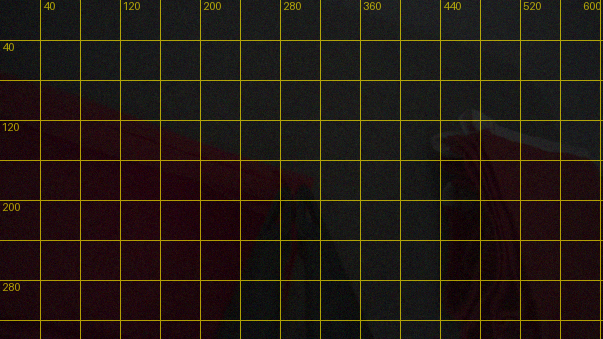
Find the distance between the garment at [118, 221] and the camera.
About 12.5 centimeters.
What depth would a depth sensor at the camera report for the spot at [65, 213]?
About 12.1 centimeters.
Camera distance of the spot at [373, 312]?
About 13.8 centimeters.
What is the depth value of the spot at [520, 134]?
About 15.4 centimeters.
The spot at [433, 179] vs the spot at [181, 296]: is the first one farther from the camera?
Yes.
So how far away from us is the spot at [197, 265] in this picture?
About 12.7 centimeters.
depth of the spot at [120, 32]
About 16.5 centimeters.
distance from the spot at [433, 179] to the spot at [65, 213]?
About 24.0 centimeters.
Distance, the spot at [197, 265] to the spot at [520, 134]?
About 22.8 centimeters.
